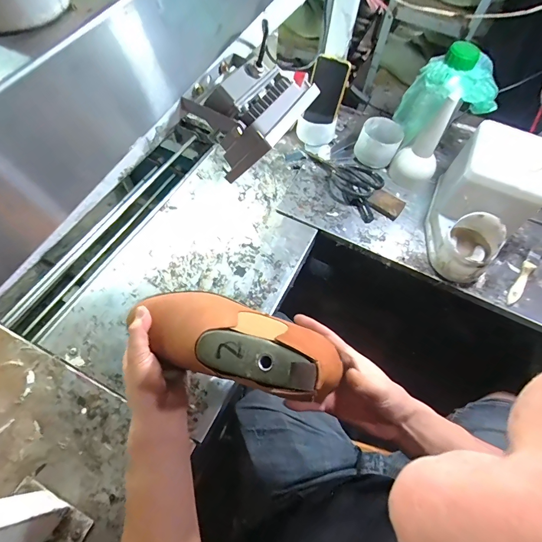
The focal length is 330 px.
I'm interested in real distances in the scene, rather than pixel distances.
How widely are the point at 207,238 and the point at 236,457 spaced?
0.425 metres

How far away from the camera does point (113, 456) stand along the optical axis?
1.473 ft

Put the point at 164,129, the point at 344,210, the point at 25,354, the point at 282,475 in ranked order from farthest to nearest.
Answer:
the point at 344,210
the point at 282,475
the point at 25,354
the point at 164,129

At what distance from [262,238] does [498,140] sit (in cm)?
46.7

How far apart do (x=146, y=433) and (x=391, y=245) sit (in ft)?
1.688

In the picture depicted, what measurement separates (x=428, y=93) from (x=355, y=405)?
0.595m

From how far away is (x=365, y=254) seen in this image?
2.140ft

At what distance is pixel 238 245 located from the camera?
0.630 m

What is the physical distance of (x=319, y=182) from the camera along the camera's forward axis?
27.72 inches

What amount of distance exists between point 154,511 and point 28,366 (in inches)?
12.11

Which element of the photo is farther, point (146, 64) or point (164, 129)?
point (146, 64)

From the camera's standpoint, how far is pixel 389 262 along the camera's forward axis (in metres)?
0.636

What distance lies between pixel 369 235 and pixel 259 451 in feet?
1.477

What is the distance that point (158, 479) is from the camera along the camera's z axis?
0.362 m

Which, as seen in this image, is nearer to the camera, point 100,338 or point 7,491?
point 7,491

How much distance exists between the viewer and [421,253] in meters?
0.640

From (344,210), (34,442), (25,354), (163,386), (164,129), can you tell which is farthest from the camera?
(344,210)

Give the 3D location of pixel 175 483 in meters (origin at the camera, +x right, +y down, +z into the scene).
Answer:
(-0.107, 0.237, 0.373)

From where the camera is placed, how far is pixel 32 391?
0.484 m

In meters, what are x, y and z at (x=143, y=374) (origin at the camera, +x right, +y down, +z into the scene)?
(-0.149, 0.121, 0.389)

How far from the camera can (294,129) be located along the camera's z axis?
30.43 inches

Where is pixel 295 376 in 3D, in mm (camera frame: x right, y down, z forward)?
(20, 86, 271)
